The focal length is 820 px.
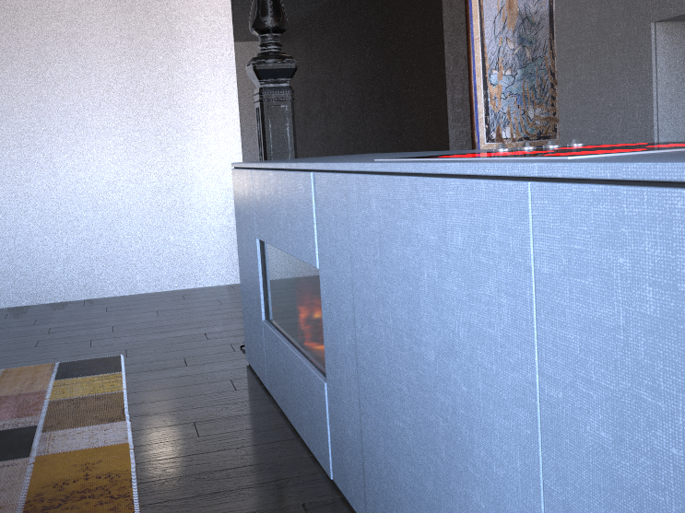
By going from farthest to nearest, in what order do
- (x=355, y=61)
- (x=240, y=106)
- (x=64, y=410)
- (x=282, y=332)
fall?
1. (x=240, y=106)
2. (x=355, y=61)
3. (x=64, y=410)
4. (x=282, y=332)

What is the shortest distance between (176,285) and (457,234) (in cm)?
443

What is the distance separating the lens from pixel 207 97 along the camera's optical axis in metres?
5.37

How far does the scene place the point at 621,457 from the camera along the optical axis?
0.87m

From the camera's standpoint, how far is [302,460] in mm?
2341

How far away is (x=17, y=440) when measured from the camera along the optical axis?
2617 millimetres

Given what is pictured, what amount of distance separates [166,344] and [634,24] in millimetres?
2966

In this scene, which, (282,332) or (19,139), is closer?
(282,332)

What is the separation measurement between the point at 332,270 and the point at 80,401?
150 centimetres

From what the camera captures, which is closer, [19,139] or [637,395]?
[637,395]

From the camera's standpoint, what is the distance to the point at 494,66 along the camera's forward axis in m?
5.85

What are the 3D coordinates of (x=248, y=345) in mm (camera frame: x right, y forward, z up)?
(-384, 3345, -364)

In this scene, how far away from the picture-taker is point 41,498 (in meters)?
2.15

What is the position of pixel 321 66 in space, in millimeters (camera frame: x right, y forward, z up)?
(-236, 9019, 2114)

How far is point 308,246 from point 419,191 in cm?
84

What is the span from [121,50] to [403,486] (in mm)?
4296

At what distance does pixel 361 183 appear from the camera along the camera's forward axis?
164cm

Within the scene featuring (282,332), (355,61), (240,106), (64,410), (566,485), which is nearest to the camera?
(566,485)

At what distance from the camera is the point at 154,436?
261 cm

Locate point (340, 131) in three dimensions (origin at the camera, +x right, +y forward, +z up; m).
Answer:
(-0.02, 8.53, 1.32)

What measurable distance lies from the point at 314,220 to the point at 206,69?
3571mm

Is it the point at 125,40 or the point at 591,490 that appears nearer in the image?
the point at 591,490

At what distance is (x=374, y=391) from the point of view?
5.58 ft
